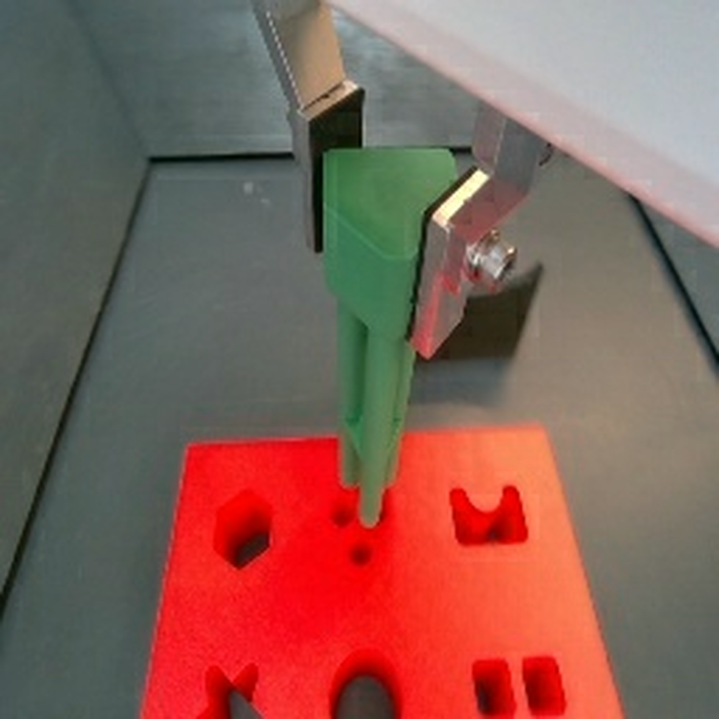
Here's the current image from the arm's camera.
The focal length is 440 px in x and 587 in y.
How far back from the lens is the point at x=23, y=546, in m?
About 0.296m
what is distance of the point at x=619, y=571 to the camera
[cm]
About 28.5cm
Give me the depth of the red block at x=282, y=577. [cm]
About 23.7cm
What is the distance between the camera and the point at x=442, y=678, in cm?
About 21.3cm
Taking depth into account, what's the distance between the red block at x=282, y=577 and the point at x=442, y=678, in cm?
About 9.0cm
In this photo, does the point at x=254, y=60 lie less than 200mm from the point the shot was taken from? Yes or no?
No
